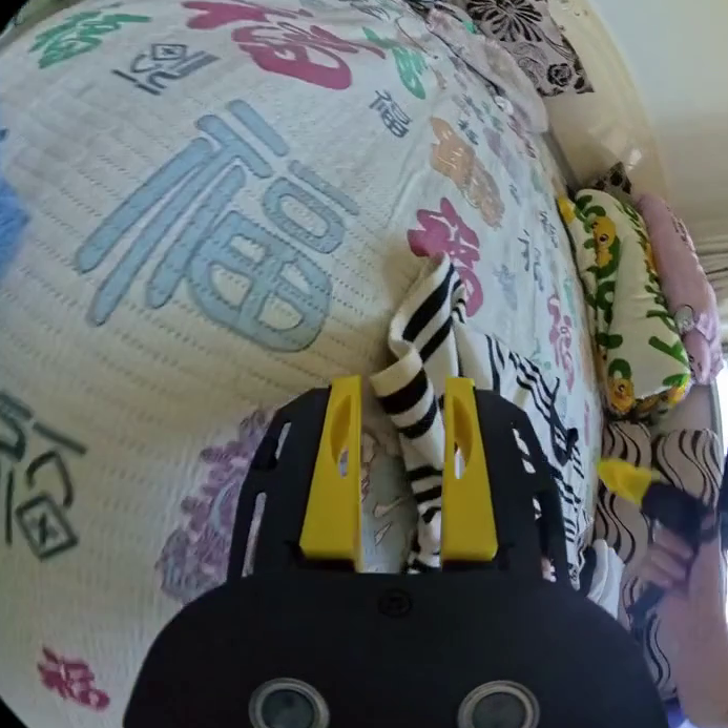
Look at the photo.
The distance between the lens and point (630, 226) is 0.68 meters.
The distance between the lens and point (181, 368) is 0.11 meters.
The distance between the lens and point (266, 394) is 0.14 meters.
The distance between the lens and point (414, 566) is 0.17 meters.
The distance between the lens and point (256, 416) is 0.13 meters.
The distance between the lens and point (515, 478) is 0.07 meters.
